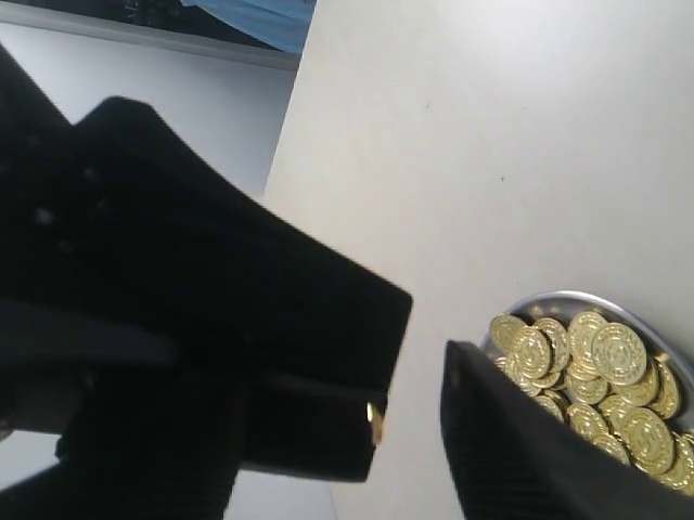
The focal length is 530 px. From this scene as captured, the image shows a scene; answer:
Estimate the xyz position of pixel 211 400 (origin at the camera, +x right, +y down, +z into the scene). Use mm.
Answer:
(-22, 28, 91)

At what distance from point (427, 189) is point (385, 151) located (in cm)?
10.5

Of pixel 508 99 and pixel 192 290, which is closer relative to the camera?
pixel 192 290

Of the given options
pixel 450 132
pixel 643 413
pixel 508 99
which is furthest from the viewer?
pixel 450 132

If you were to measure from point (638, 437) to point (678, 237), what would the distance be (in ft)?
0.364

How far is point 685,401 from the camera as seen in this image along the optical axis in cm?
27.6

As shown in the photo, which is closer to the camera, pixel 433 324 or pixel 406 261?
pixel 433 324

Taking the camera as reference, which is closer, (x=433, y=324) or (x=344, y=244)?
(x=433, y=324)

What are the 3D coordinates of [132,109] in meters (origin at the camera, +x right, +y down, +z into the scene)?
(-0.041, -0.024, 0.103)

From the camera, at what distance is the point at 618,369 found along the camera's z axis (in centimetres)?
30.3

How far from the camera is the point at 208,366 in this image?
0.098m

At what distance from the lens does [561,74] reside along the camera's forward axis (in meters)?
0.365

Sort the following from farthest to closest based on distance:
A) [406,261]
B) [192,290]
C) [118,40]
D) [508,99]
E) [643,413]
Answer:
[118,40] > [406,261] > [508,99] > [643,413] > [192,290]

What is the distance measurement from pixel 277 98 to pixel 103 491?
4.285 ft

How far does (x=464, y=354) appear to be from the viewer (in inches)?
4.24

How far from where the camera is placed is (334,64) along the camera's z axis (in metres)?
0.750

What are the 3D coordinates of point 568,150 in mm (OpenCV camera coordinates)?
(148, -57, 356)

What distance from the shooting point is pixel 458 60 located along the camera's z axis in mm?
476

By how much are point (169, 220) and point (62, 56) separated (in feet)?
3.990

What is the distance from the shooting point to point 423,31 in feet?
1.747

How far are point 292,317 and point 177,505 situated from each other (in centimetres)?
4.1

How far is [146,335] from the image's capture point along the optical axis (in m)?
0.099

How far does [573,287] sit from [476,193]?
12.4cm
